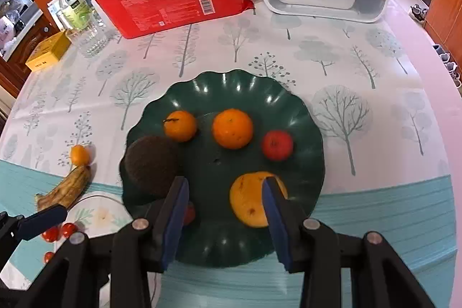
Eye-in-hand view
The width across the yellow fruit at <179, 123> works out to 4.0 centimeters.
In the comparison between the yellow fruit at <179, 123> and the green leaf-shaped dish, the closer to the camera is the green leaf-shaped dish.
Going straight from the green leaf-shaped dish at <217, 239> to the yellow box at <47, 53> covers 65.5 centimeters.
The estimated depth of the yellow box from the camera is 45.8 centimeters.
